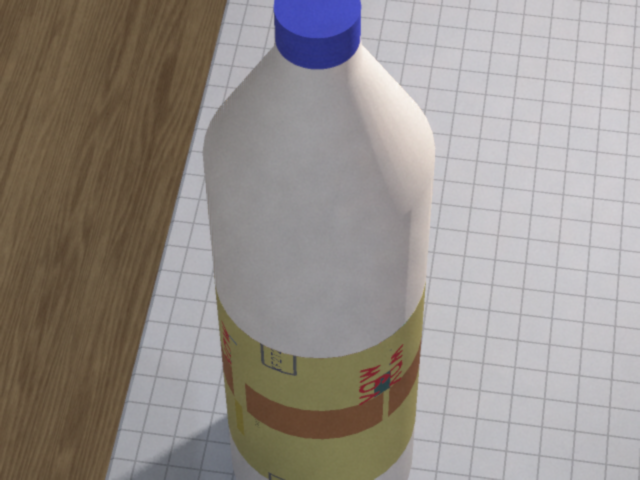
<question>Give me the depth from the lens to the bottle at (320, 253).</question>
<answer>Approx. 63.9 cm</answer>
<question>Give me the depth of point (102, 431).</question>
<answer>Approx. 168.5 cm</answer>
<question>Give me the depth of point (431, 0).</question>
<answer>Approx. 102.4 cm</answer>
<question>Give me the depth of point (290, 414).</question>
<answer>Approx. 73.7 cm</answer>
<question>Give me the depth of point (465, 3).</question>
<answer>Approx. 102.3 cm</answer>
